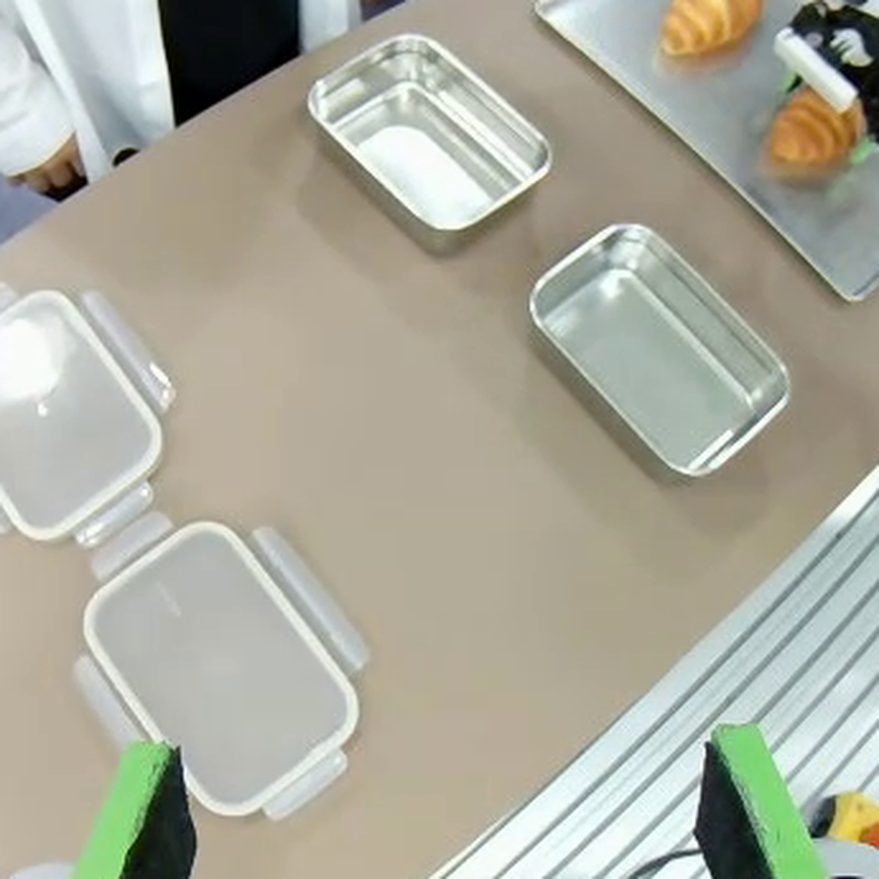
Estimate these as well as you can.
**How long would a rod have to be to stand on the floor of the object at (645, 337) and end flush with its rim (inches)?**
About 2 in

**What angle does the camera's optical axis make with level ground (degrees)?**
About 70°

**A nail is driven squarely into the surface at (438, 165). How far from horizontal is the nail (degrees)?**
About 89°

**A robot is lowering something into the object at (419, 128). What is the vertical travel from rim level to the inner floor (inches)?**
About 2 in

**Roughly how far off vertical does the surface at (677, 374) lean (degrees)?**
About 87°

